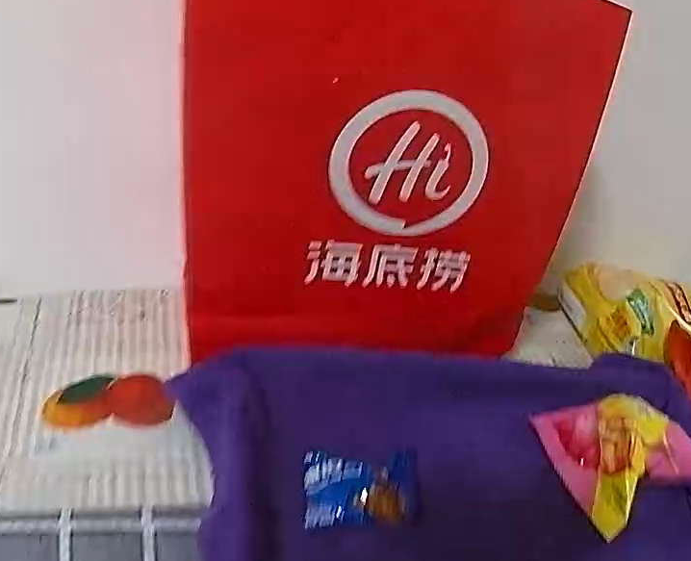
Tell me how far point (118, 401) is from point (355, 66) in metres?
0.234

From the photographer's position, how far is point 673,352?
1.401 feet

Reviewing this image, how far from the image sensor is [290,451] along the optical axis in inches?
12.22

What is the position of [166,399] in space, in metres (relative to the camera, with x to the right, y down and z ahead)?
(-0.108, 0.071, 0.342)

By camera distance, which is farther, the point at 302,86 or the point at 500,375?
the point at 500,375

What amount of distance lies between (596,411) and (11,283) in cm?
42.0

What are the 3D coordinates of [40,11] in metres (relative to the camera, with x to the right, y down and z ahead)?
(-0.173, -0.181, 0.307)

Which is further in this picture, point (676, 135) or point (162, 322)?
point (676, 135)

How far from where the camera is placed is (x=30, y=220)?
381 millimetres

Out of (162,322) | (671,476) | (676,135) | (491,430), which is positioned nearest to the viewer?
(671,476)

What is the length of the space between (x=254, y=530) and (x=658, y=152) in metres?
0.477

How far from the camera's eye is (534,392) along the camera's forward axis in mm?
373

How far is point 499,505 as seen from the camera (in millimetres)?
312

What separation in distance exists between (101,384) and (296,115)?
0.204 meters

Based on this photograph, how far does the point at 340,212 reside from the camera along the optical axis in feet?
1.024

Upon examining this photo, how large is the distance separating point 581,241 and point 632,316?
10.5cm

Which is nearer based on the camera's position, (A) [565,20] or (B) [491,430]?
(A) [565,20]

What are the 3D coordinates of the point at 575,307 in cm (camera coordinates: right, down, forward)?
(20.0, 1.3, 49.1)

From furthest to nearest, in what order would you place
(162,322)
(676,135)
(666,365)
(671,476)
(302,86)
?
(676,135) > (666,365) > (162,322) > (671,476) > (302,86)

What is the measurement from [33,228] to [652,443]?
428mm

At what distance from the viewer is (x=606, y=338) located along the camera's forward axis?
0.449 m

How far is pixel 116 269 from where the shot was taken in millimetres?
423

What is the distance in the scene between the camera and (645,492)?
1.135 feet
